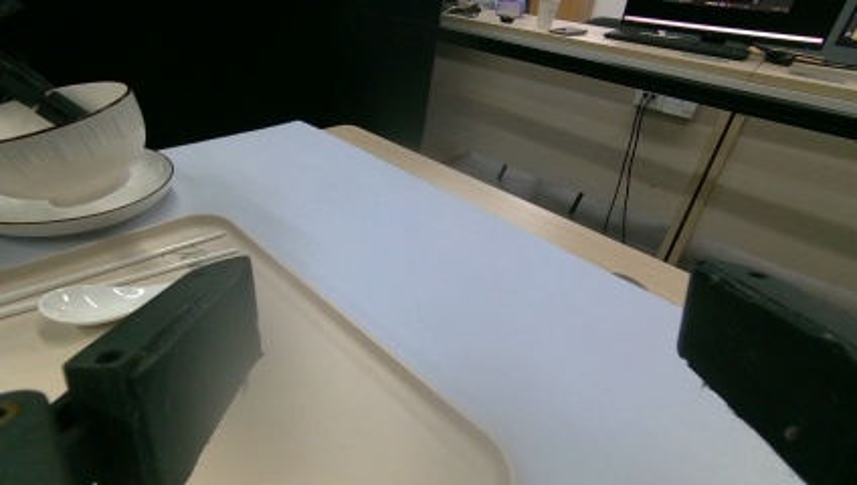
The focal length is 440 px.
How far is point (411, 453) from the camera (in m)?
0.248
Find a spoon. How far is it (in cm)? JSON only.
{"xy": [83, 304], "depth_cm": 30.2}
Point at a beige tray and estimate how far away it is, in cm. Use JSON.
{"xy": [338, 419], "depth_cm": 26.3}
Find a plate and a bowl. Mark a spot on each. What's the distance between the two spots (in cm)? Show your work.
Plate: at (31, 217), depth ~ 40.5 cm
Bowl: at (67, 160), depth ~ 31.7 cm
Offset in the image plane ~ 11.2 cm
Depth offset = 40.5 - 31.7 = 8.8 cm
Distance = sqrt(offset in the image plane**2 + depth offset**2) = sqrt(11.2**2 + 8.8**2) = 14.2 cm
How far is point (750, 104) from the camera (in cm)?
102.0
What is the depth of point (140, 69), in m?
0.770
